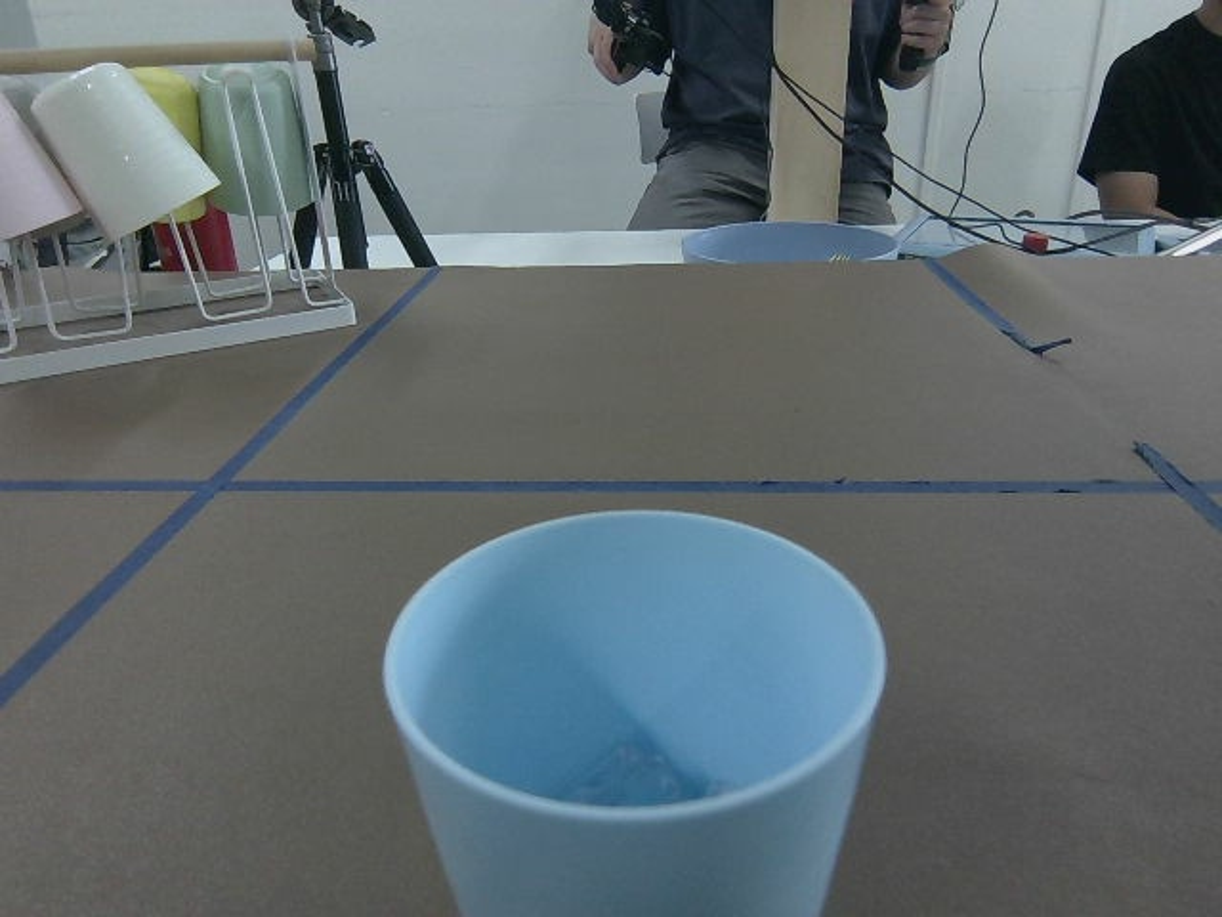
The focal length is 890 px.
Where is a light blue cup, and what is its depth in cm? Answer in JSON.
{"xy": [634, 696], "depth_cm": 18.9}
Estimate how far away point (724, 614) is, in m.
0.177
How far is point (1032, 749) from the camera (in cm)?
23.1
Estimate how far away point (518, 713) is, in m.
0.177
